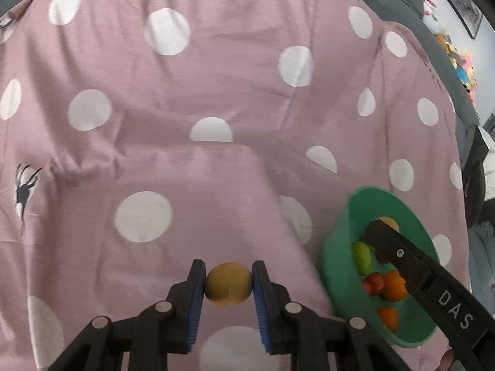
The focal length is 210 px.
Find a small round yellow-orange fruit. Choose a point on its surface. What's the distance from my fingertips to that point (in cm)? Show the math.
Where the fingertips would meet: at (230, 269), depth ≈ 13.1 cm
Small round yellow-orange fruit: at (229, 285), depth ≈ 10.5 cm
Ahead = object depth − fingertip depth = 10.5 − 13.1 = -2.6 cm
Right of the fingertips ≈ -0.1 cm
Down from the fingertips ≈ 0.2 cm
Straight-line distance = √(ahead² + right² + down²) = √((-2.6)² + (-0.1)² + 0.2²) = 2.6 cm
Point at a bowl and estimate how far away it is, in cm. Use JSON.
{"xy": [338, 264], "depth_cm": 17.0}
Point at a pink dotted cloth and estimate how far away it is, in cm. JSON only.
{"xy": [161, 142], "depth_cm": 26.6}
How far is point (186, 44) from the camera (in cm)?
21.7
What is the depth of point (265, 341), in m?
0.07
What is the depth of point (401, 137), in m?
0.33
